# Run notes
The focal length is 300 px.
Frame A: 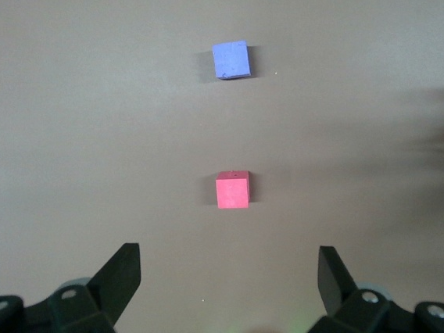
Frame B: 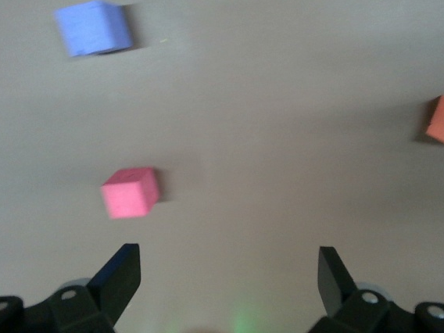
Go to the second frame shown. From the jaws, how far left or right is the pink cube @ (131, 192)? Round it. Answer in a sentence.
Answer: My estimate is 17 cm left.
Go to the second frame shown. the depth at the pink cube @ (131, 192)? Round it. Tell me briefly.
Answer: About 47 cm from the camera.
